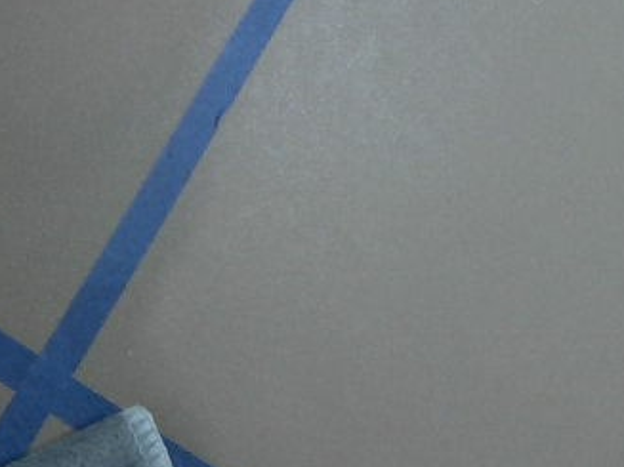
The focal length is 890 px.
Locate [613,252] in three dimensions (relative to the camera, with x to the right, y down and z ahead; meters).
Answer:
(0.099, 0.006, 0.310)

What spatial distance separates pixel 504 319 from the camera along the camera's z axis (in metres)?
0.285

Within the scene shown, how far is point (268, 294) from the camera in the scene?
0.247 metres

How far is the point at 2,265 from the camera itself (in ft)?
0.696

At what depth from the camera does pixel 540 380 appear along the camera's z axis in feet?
0.953

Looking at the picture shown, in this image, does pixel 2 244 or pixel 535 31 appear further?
pixel 535 31

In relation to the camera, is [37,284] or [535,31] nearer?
[37,284]

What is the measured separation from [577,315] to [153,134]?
0.499ft

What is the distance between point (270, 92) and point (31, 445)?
4.52 inches

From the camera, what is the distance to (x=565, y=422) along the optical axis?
294mm

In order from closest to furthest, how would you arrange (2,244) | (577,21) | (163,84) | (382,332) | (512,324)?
(2,244), (163,84), (382,332), (512,324), (577,21)

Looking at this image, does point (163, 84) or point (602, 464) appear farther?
point (602, 464)

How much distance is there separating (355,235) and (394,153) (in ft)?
0.094

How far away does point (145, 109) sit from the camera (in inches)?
9.17

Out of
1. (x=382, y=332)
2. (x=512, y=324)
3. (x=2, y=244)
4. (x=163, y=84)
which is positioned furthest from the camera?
(x=512, y=324)

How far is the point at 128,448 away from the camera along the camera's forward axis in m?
0.215

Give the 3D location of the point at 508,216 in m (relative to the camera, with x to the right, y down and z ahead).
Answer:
(0.061, -0.006, 0.289)

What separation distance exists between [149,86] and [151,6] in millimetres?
22

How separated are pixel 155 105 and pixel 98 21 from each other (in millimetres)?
27

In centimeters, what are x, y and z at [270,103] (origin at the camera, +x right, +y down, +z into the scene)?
(-1.2, -3.7, 25.1)

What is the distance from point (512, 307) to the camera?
28.7cm

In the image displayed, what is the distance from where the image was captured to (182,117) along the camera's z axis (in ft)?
0.781

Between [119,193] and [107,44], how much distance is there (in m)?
0.040
